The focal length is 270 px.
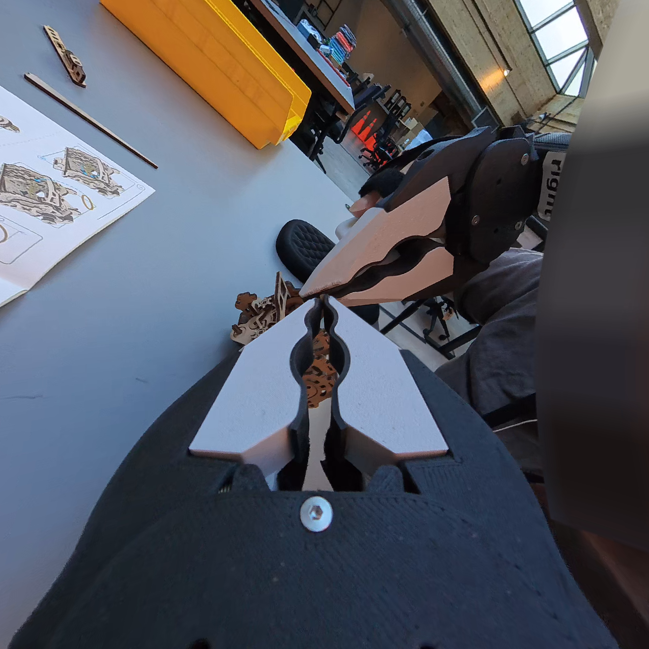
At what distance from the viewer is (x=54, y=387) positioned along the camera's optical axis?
136mm

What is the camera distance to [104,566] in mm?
47

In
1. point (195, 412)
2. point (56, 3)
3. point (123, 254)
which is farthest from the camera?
point (56, 3)

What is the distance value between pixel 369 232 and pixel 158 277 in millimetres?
164

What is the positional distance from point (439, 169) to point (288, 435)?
0.496ft

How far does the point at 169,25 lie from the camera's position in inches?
15.06

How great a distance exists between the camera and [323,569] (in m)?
0.044

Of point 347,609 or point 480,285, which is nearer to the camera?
point 347,609

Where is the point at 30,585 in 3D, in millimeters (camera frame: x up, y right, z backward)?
(-98, -110, -102)

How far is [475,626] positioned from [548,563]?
19mm

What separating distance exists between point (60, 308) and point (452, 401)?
205 millimetres

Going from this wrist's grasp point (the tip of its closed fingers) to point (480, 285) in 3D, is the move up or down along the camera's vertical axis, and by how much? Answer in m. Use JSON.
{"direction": "up", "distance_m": 0.043}

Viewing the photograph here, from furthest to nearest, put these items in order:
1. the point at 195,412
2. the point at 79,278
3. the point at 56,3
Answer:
the point at 56,3
the point at 79,278
the point at 195,412

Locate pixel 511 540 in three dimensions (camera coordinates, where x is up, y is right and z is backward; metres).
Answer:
(-0.040, 0.034, -0.050)

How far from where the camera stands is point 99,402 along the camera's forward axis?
144mm

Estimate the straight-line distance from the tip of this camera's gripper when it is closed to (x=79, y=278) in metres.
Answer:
0.155

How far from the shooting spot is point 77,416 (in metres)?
0.136

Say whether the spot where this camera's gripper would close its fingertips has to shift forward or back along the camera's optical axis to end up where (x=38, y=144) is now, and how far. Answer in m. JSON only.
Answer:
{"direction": "forward", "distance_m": 0.048}

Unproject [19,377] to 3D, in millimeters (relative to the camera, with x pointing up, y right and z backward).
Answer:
(-25, -145, -130)

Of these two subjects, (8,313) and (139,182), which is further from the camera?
(139,182)

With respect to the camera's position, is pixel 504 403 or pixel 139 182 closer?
pixel 139 182

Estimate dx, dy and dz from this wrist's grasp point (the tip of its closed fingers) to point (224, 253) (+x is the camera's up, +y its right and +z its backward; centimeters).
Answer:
(5.8, -10.0, -12.2)

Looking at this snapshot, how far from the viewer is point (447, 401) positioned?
77 millimetres

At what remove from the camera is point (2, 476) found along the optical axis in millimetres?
111

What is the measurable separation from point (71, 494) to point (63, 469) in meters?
0.012

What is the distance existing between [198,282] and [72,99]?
0.209 metres

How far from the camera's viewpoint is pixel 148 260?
211mm
